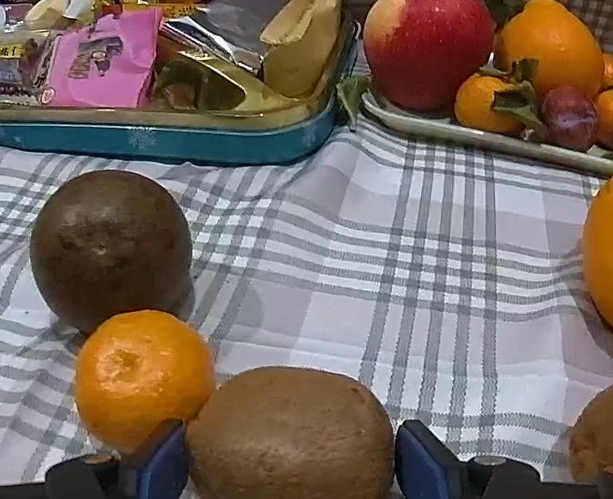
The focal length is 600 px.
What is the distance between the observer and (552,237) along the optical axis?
267mm

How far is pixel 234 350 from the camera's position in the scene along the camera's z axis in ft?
0.70

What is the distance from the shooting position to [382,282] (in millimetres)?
244

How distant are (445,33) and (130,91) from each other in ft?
0.57

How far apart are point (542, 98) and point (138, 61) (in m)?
0.23

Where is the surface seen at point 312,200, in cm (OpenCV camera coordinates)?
(0.3, -2.3, 27.5)

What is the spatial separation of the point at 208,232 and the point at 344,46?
0.17m

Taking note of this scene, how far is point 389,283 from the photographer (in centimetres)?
24.2

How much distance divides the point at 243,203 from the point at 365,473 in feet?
0.56

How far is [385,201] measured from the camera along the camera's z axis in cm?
28.6

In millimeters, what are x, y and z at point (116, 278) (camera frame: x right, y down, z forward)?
(-61, 9, 185)

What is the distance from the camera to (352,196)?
0.936 ft

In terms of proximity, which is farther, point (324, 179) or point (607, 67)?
point (607, 67)

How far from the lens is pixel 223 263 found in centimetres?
24.9

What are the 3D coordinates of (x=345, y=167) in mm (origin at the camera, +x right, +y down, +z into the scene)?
(19, -41, 295)

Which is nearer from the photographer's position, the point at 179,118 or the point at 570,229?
the point at 570,229

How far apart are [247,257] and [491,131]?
15.6 cm

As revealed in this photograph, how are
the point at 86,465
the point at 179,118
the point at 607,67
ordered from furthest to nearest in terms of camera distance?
the point at 607,67 > the point at 179,118 > the point at 86,465

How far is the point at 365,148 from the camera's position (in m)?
0.31

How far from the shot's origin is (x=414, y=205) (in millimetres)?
283

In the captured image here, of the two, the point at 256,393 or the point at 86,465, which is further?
the point at 256,393

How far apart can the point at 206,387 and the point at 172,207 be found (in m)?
0.07

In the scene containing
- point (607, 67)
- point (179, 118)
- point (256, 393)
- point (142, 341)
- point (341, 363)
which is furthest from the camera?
point (607, 67)
